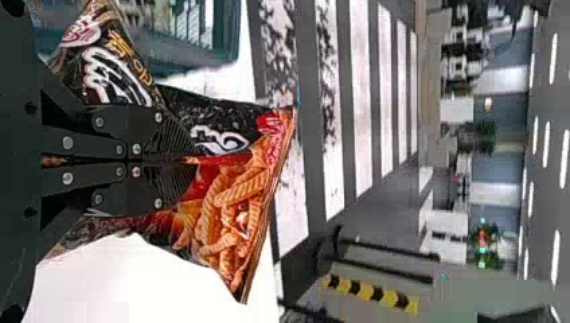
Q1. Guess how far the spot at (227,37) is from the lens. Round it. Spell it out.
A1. Thirty-six centimetres

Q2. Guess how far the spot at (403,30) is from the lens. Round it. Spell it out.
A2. Four hundred seventy centimetres

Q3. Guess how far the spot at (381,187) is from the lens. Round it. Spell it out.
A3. Three hundred ninety-seven centimetres

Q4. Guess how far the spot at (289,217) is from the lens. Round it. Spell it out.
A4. Two hundred fourteen centimetres

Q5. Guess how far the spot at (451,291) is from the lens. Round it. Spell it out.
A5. Two hundred twenty-nine centimetres

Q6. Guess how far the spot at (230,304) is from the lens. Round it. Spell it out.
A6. Sixty centimetres

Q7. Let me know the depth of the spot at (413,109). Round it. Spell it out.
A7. Five hundred forty-nine centimetres

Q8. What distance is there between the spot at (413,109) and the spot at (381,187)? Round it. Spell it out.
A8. Two hundred thirty centimetres

